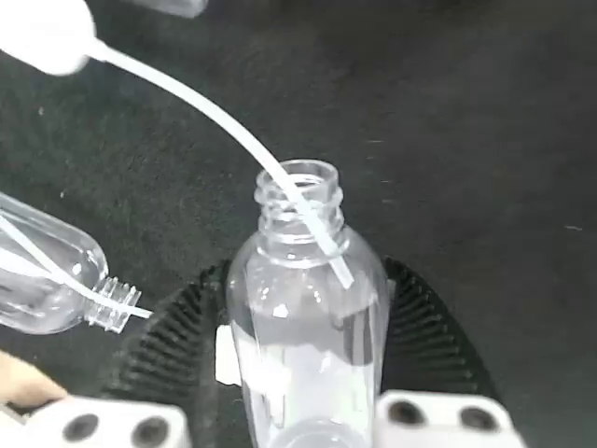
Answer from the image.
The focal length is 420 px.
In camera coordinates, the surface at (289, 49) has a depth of 140 millimetres.
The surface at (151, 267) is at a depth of 176 millimetres.
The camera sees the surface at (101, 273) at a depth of 165 millimetres.
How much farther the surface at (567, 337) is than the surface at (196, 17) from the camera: 54 millimetres.
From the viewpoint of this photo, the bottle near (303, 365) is 115 millimetres away.
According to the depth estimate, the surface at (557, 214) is 164 millimetres from the camera.
